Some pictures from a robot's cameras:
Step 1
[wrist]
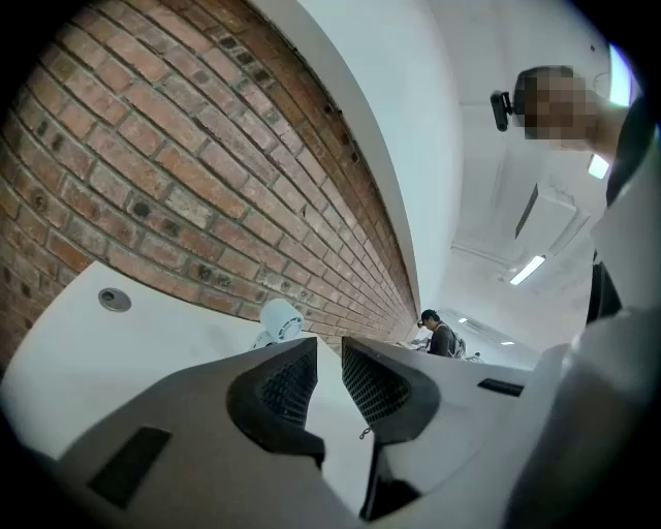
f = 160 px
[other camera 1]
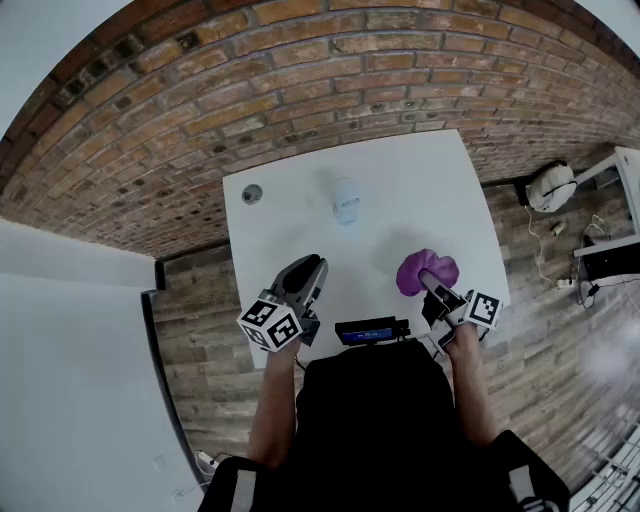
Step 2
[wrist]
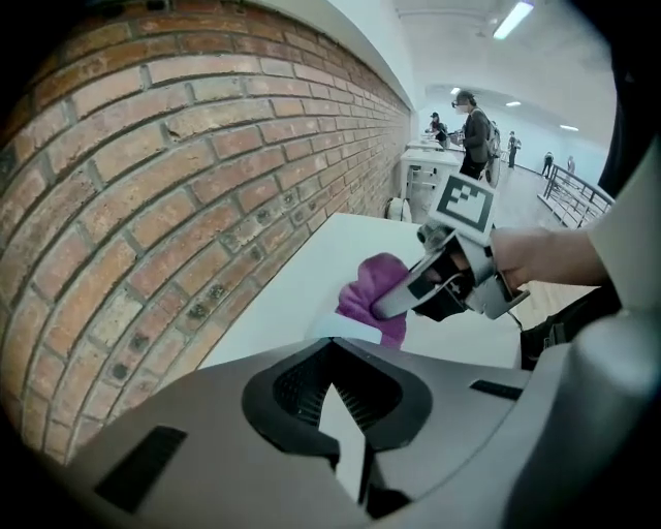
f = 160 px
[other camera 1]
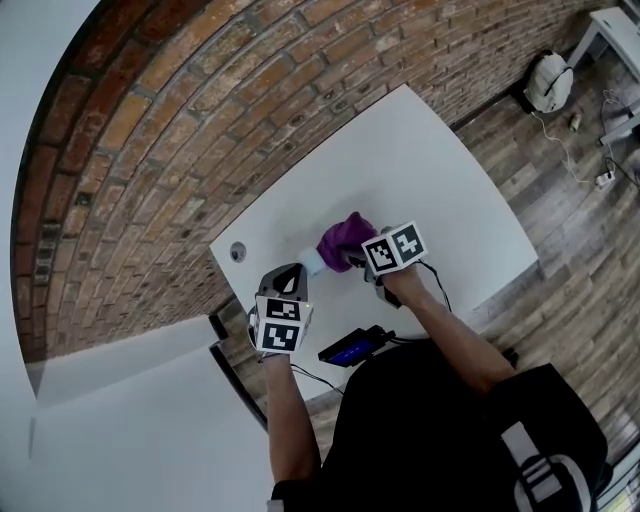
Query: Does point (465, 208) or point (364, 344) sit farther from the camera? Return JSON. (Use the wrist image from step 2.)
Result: {"value": "point (465, 208)"}
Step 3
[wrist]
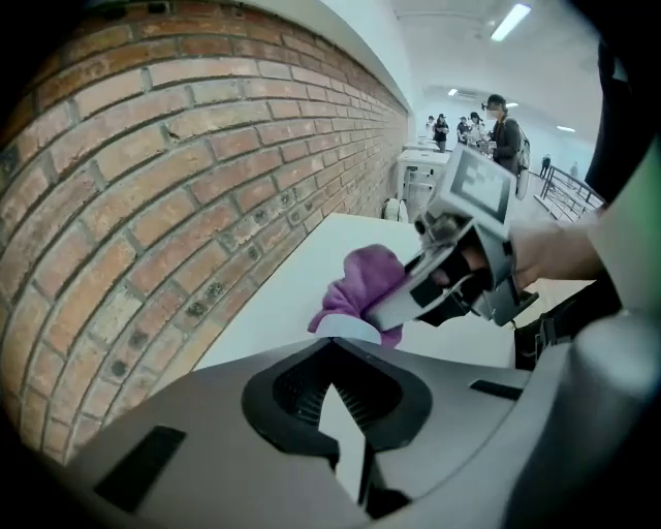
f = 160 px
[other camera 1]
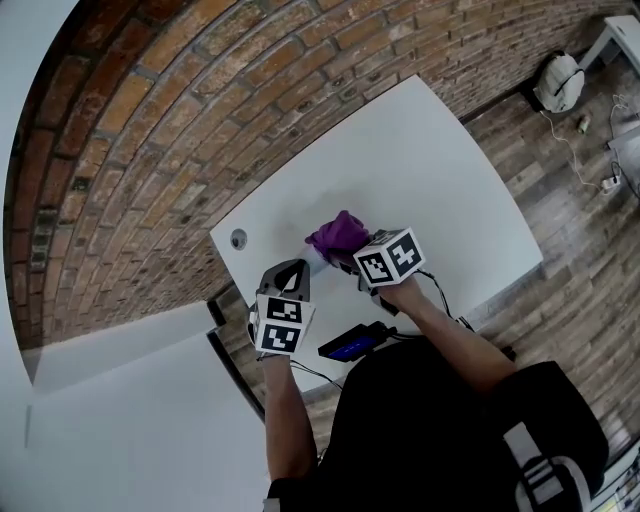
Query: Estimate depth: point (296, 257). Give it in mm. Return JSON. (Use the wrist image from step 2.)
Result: {"value_mm": 464}
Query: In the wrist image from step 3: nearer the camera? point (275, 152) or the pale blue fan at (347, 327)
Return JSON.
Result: {"value": "pale blue fan at (347, 327)"}
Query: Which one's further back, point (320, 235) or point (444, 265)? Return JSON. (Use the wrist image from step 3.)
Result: {"value": "point (320, 235)"}
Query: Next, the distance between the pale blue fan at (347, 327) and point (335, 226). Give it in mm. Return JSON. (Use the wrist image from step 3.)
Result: {"value_mm": 473}
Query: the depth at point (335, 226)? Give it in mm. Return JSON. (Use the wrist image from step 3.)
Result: {"value_mm": 561}
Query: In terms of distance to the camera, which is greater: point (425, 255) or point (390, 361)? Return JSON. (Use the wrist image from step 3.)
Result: {"value": "point (425, 255)"}
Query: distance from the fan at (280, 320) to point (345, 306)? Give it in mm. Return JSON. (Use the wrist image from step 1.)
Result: {"value_mm": 611}
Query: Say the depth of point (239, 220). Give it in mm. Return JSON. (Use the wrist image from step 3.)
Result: {"value_mm": 306}
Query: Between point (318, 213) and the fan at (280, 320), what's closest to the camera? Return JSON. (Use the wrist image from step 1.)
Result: {"value": "fan at (280, 320)"}
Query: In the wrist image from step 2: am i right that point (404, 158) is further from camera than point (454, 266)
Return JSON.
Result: {"value": true}
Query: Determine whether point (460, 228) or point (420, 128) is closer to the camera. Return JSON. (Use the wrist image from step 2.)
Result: {"value": "point (460, 228)"}
